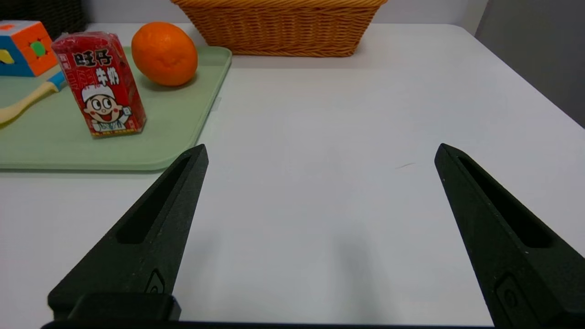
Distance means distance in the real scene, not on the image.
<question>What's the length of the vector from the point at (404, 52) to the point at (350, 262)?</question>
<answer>38.0 centimeters</answer>
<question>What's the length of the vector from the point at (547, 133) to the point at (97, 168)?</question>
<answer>43.9 centimeters</answer>
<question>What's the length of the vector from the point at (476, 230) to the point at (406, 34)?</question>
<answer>51.5 centimeters</answer>
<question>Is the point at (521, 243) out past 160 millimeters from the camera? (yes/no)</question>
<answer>No</answer>
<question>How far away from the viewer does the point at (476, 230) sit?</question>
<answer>8.8 centimeters</answer>
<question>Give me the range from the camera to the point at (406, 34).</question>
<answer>51.6 centimeters</answer>
